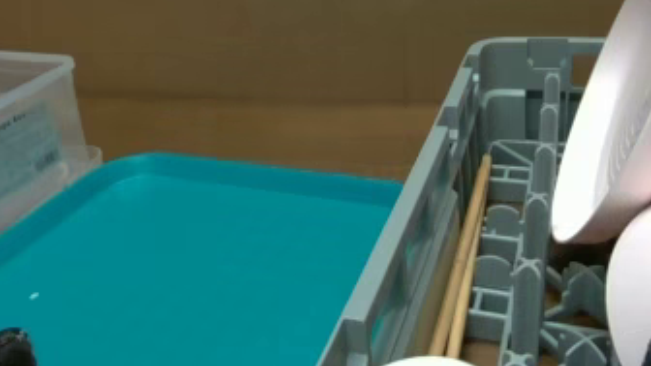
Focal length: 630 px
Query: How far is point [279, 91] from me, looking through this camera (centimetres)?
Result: Close to 67.4 centimetres.
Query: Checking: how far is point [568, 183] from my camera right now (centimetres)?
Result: About 37.1 centimetres from the camera.
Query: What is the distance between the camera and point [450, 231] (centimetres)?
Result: 36.2 centimetres.
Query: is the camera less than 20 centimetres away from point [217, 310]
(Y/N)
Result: N
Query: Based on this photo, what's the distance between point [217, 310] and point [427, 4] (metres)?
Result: approx 0.349 metres
